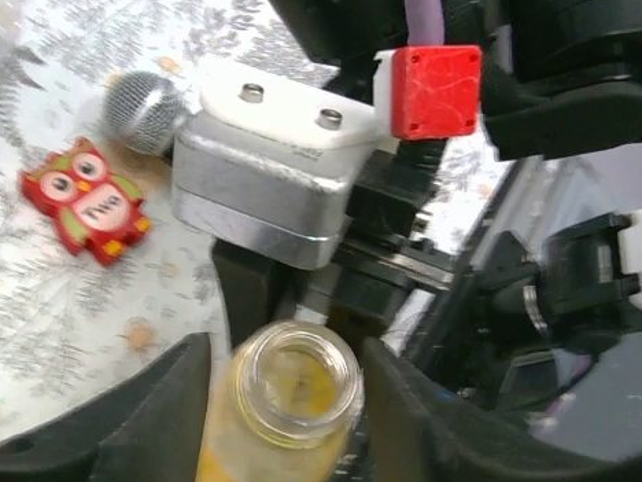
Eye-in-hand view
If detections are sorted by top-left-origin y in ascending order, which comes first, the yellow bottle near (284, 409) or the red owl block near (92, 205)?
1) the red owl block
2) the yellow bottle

1

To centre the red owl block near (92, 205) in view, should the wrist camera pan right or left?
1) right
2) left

2

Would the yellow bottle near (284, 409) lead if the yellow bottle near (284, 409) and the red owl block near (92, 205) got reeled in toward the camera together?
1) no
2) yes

2

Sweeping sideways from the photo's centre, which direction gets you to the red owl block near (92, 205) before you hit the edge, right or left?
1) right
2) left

2

